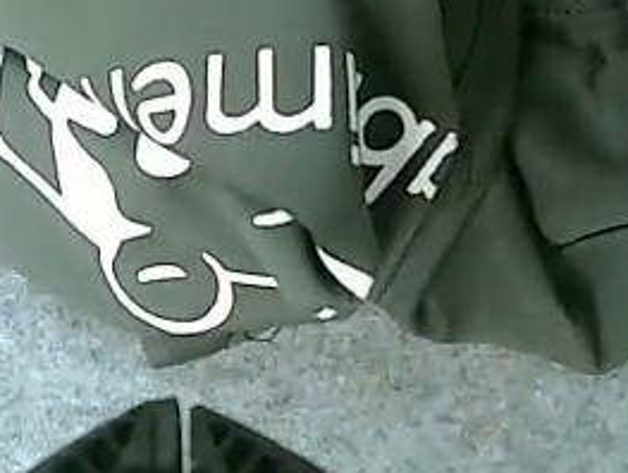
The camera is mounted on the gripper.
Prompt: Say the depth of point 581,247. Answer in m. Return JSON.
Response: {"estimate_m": 0.237}

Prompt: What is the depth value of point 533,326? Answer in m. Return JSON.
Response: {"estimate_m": 0.235}

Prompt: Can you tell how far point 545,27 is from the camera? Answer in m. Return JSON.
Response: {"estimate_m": 0.233}

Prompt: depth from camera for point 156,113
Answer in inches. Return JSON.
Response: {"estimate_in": 6.8}

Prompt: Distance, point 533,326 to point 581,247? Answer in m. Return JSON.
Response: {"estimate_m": 0.020}

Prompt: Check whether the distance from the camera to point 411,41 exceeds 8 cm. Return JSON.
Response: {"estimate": true}

